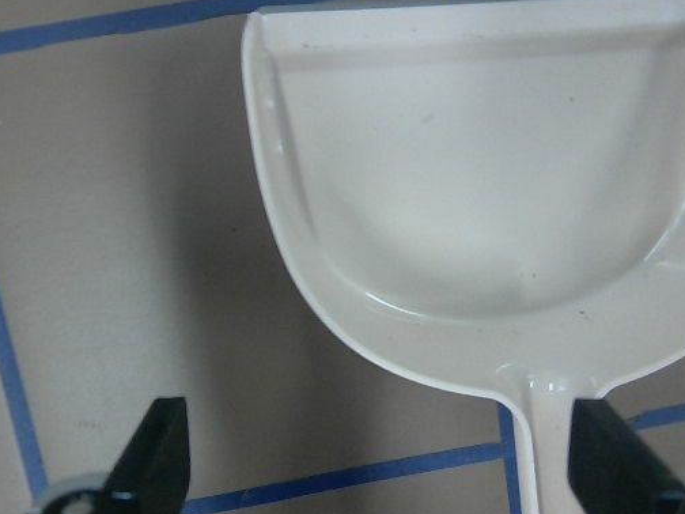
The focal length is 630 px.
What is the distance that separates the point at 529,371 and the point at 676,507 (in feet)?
0.61

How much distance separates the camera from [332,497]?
31.9cm

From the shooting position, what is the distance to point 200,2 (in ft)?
0.92

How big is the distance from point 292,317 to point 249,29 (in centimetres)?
13.4

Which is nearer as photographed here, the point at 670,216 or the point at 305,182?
the point at 305,182

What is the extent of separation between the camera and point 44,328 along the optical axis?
29.8 centimetres

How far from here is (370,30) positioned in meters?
0.28

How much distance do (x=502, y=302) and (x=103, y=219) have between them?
0.642 feet

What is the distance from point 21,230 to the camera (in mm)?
291

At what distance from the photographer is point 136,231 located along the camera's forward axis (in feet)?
0.97

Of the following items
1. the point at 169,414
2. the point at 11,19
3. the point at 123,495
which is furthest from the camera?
the point at 11,19

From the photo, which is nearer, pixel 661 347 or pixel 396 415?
pixel 661 347

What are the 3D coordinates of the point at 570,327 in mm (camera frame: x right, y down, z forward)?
(108, 33, 301)

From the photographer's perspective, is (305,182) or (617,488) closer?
(617,488)

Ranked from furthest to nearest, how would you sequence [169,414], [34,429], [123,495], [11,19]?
[34,429] → [11,19] → [169,414] → [123,495]

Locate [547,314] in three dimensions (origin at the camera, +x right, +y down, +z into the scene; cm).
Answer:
(9.9, 2.8, 30.8)

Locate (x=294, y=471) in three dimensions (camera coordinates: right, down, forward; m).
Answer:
(-0.024, 0.107, 0.316)

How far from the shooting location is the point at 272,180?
262mm

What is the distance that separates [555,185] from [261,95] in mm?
147

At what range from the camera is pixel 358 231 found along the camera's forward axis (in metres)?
0.30

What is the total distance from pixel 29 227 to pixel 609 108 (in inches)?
10.91

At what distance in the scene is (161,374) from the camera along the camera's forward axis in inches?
11.99

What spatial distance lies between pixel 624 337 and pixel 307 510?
6.86 inches
